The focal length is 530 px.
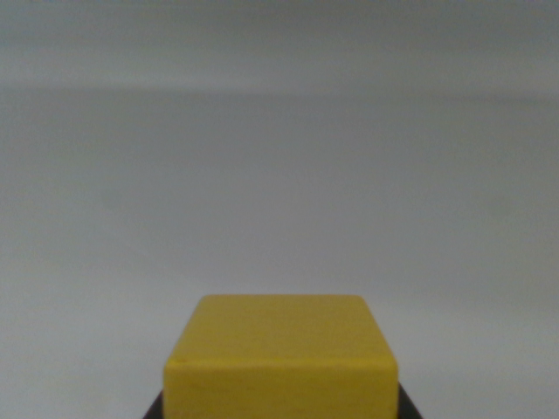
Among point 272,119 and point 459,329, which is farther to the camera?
point 459,329

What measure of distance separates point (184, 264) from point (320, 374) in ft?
0.855

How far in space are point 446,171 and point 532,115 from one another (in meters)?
0.061

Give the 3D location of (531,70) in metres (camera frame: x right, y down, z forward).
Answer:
(0.150, -0.088, 0.325)

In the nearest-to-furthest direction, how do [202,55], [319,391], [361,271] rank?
[319,391], [202,55], [361,271]

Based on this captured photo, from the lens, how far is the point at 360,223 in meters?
0.343

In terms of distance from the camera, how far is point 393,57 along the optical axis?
323mm

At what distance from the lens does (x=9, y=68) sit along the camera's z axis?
1.063 feet

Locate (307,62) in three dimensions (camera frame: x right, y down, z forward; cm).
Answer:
(1.4, -9.3, 32.4)

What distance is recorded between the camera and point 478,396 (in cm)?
36.6

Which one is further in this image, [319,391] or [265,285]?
[265,285]

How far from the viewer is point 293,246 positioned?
1.133 ft

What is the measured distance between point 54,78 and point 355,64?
0.182 meters

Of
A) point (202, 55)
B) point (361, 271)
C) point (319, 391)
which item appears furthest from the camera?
point (361, 271)

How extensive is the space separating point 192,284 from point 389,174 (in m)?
0.145

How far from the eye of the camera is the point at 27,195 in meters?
0.338

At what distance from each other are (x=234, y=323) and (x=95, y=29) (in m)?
0.264

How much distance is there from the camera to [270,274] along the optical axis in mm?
349

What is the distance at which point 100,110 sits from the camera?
32.8 cm

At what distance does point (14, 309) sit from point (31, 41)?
6.70 inches

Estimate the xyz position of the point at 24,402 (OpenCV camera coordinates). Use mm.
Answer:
(-175, 127, 365)

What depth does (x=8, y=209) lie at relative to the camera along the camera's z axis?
34.0 centimetres
